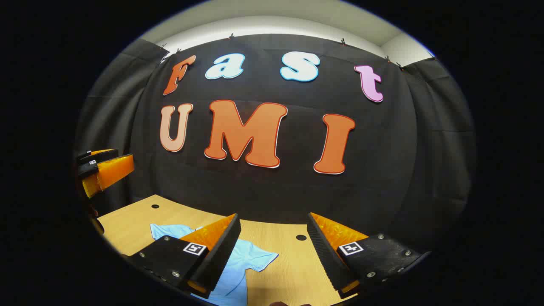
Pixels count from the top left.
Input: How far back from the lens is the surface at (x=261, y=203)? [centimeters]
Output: 63.7 cm.
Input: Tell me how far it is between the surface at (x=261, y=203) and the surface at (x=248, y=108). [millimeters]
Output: 511 mm.
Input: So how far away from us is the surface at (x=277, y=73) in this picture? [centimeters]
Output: 51.1 cm.
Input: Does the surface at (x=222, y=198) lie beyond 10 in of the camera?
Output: Yes.
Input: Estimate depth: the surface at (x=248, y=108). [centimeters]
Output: 54.5 cm.
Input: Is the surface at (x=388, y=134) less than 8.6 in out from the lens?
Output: No.
